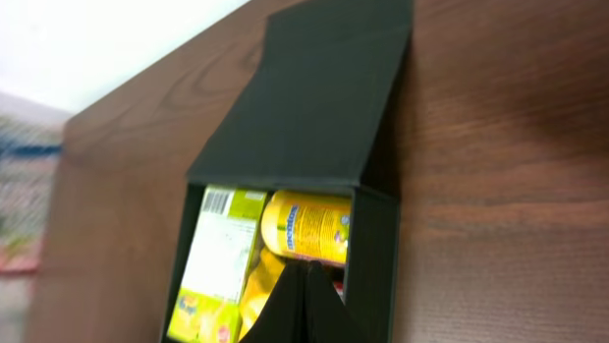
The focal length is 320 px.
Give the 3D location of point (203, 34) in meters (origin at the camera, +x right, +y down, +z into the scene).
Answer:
(-0.166, -0.225, 0.518)

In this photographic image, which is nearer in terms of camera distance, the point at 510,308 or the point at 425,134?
the point at 510,308

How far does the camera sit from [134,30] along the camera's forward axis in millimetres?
533

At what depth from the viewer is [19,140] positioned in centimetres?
76.3

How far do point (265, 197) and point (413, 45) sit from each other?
0.637ft

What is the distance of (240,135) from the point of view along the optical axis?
31.8 cm

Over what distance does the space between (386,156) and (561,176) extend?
4.90 inches

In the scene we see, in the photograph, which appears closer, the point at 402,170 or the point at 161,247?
the point at 402,170

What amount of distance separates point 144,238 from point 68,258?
0.31 meters

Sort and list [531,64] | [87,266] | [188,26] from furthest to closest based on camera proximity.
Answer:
1. [87,266]
2. [188,26]
3. [531,64]

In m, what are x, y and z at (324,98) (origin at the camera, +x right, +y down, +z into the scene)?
(0.018, -0.066, 0.288)

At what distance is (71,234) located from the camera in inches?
26.84

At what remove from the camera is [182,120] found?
0.51 m

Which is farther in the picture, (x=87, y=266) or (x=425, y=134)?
(x=87, y=266)

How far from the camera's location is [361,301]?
0.22m

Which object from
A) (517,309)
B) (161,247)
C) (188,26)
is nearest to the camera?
(517,309)

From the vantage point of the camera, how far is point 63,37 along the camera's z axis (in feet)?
1.81

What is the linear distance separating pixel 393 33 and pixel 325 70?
72mm

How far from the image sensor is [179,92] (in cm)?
52.6

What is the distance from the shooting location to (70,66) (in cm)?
63.3

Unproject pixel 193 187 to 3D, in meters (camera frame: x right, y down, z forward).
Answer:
(-0.111, 0.016, 0.319)

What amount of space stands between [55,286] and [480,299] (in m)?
0.82

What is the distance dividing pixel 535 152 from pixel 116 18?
0.59 m
